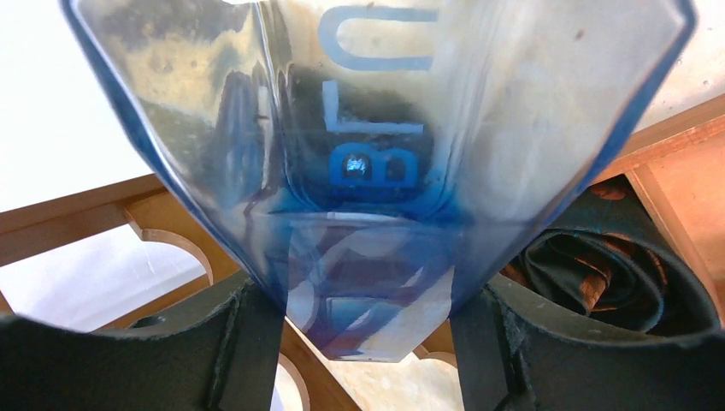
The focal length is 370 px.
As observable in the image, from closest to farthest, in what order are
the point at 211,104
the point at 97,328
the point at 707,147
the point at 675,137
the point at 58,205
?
1. the point at 211,104
2. the point at 675,137
3. the point at 707,147
4. the point at 58,205
5. the point at 97,328

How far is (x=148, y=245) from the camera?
447 millimetres

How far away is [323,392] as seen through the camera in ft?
0.728

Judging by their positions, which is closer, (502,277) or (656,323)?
(502,277)

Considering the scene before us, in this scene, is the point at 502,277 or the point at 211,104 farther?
the point at 502,277

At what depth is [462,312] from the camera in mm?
119

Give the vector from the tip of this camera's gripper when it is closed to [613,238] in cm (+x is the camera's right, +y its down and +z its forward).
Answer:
(10.9, -0.5, 1.3)

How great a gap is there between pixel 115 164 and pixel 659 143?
495 millimetres

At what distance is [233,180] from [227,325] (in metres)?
0.033

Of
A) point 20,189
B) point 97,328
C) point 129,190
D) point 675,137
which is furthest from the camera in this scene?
point 97,328

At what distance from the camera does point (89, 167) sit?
405 millimetres

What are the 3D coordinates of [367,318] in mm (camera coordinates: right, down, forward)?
(0, 33, 110)

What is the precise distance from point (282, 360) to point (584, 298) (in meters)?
0.175

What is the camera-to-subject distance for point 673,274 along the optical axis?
148 mm

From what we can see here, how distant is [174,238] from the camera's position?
0.817 feet

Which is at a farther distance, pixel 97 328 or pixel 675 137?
pixel 97 328

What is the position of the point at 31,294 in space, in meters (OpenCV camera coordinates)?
(-0.338, 0.089, 0.366)

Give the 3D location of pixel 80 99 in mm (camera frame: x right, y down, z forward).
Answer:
(-315, -116, 400)

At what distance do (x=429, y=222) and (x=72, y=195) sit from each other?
9.91 inches

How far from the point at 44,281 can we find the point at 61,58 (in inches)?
9.21

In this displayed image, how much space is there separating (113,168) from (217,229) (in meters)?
0.435

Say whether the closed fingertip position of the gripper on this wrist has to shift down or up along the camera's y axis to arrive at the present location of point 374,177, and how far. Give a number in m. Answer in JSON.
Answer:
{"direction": "up", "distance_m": 0.025}

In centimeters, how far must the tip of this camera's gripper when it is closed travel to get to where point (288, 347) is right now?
11.8

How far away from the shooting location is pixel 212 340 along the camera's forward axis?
0.074m

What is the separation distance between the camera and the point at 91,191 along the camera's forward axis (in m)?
0.237

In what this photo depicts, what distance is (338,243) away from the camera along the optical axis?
0.261 ft

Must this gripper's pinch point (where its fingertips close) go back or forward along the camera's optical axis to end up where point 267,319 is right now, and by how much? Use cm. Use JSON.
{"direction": "back", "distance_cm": 3.8}
